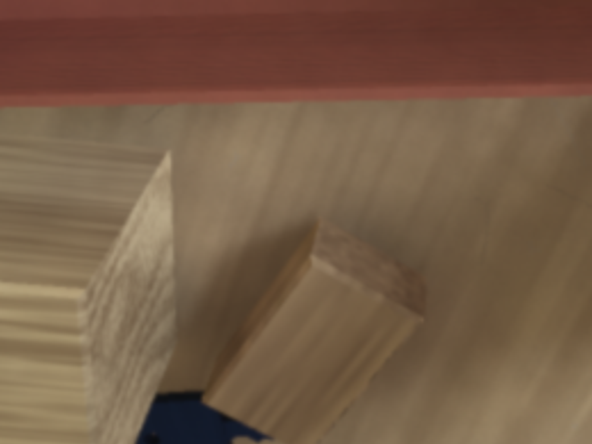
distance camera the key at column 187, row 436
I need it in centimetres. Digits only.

24.2

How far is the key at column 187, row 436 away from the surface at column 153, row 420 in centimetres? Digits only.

0.9

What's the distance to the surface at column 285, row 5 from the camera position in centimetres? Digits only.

18.1

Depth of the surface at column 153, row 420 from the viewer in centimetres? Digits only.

24.1

